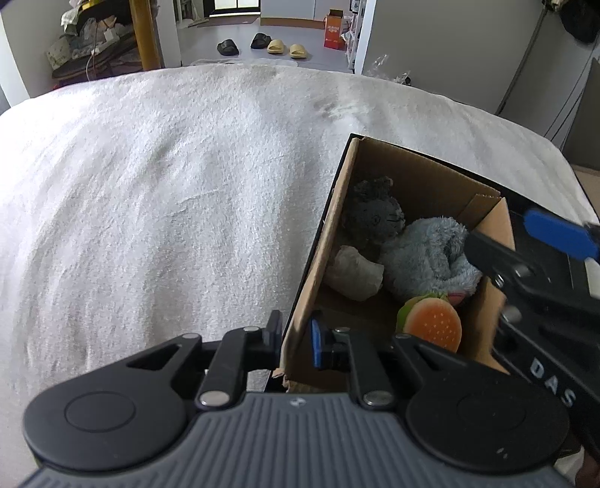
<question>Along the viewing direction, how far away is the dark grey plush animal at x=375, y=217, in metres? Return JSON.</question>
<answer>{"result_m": 0.227}</answer>
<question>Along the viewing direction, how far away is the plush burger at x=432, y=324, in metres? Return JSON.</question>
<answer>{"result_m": 0.162}</answer>
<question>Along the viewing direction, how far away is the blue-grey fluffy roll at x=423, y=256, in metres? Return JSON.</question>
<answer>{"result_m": 0.188}</answer>
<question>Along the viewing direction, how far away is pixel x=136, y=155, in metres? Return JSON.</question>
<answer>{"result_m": 0.324}</answer>
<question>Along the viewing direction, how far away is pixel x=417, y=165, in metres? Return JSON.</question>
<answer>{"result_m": 0.206}</answer>
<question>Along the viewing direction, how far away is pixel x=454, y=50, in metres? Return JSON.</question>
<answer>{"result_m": 0.938}</answer>
